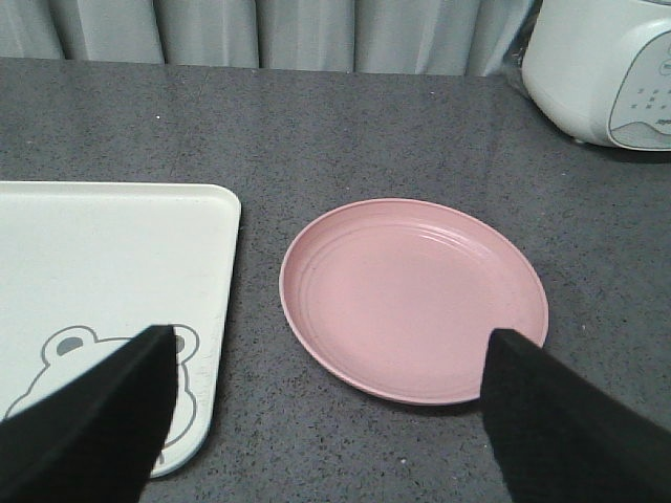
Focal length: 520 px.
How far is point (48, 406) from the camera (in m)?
0.081
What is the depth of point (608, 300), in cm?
42.8
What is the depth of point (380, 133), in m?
0.602
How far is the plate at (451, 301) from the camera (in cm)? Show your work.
True size ≈ 19.3 cm
Endpoints: (282, 301), (546, 301)
Size in pixels = 546 − 282 = 264 px
Distance from the camera = focal length × true size ÷ size in pixels = 520 × 19.3 ÷ 264 = 38.0 cm
